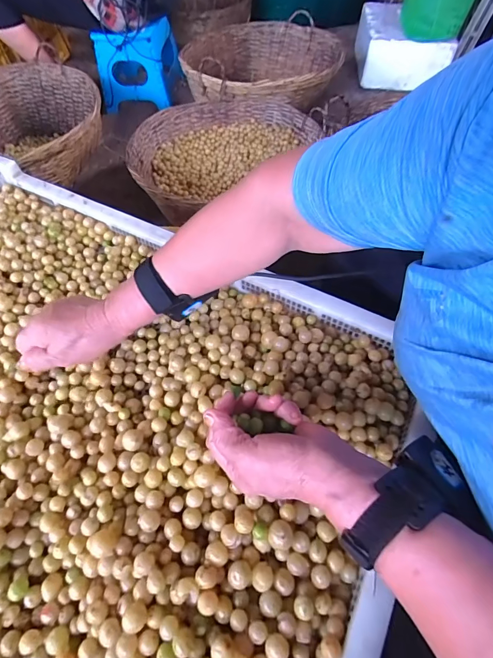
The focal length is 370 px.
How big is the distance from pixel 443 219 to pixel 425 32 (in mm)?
1418

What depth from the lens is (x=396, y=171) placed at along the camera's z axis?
0.231m

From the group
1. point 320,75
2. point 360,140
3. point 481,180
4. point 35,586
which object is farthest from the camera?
point 320,75

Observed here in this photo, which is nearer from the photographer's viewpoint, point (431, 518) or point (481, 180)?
point (481, 180)

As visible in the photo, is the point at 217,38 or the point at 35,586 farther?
the point at 217,38

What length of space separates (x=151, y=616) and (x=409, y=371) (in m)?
0.291

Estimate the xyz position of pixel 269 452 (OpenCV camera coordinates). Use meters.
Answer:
(0.017, 0.090, 0.288)

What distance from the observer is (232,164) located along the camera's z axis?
39.86 inches

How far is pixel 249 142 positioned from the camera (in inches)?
40.66

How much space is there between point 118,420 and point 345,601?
0.276 metres

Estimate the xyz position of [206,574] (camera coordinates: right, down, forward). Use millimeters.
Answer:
(-34, 205, 340)

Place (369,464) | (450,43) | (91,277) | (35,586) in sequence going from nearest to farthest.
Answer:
(369,464) < (35,586) < (91,277) < (450,43)

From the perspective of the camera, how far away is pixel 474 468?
0.264 metres

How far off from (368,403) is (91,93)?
1221 mm

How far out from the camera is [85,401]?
0.443 metres

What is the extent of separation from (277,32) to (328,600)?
1.511m

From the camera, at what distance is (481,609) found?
221 millimetres

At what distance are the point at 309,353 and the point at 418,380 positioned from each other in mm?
166

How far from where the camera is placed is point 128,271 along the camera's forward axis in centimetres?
54.8

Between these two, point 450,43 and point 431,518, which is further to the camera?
point 450,43

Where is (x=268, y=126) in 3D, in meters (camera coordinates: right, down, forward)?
(0.067, -0.605, 1.042)

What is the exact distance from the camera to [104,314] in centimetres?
38.7

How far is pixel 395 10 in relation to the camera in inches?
49.72
